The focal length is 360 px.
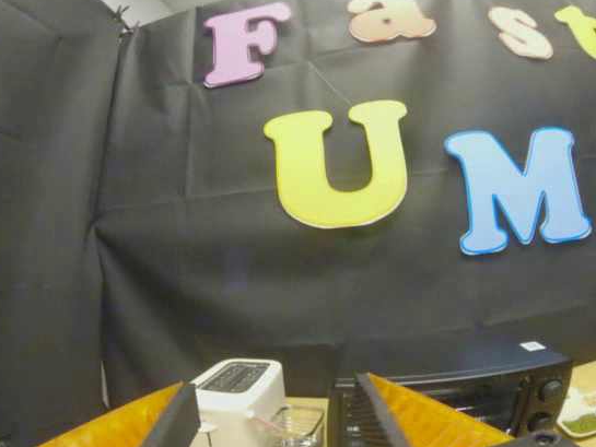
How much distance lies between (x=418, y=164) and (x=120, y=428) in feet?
2.622

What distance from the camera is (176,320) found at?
2.773ft

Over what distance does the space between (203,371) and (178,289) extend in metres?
0.266

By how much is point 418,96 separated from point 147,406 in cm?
90.0

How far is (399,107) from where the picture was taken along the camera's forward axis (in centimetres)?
79.7

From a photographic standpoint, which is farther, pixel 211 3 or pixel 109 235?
pixel 211 3

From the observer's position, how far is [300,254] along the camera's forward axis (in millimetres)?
795

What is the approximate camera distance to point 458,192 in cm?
73.8

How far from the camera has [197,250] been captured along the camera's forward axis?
83.8 cm

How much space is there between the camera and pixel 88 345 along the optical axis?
2.407ft

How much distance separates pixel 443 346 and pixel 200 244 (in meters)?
0.608

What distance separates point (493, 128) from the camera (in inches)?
29.19

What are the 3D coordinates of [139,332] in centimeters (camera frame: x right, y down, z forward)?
(-43.0, 34.4, 84.7)

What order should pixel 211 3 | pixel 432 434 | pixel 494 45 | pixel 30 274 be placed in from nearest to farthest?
pixel 432 434
pixel 30 274
pixel 494 45
pixel 211 3

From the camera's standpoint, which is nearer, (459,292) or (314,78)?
(459,292)

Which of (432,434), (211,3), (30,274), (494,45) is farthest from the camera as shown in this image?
(211,3)

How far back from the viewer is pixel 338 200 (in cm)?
79.2

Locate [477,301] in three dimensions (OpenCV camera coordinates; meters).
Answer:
(0.401, 0.192, 0.687)

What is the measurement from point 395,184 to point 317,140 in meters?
0.221

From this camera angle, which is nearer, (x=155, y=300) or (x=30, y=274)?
(x=30, y=274)

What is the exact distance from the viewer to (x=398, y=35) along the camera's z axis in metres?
0.846

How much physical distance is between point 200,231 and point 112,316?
388mm

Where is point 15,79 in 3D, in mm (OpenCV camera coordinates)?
(-717, -435, 610)
